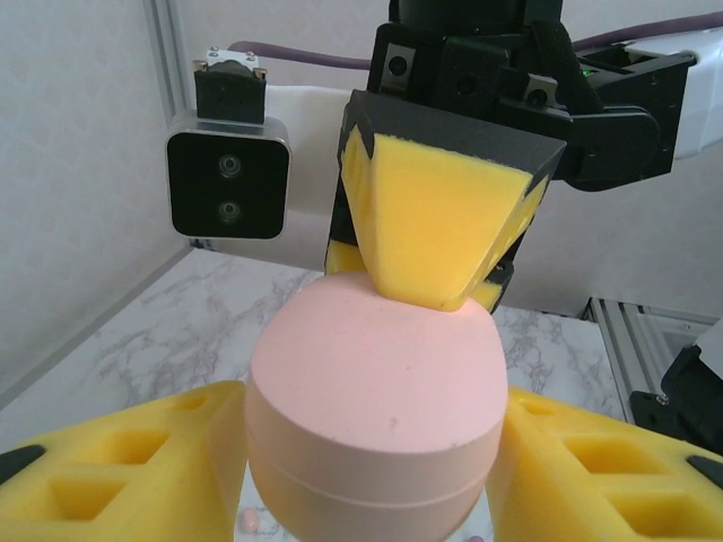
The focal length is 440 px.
From the camera's viewpoint, the farther of point <142, 171> and point <359, 315> is point <142, 171>.
The direct distance between point <673, 59> and point <359, 315> works out to 22.8cm.
The depth of point <581, 99> is 19.2cm.
The photo places point <453, 348> at a depth of 6.9cm.
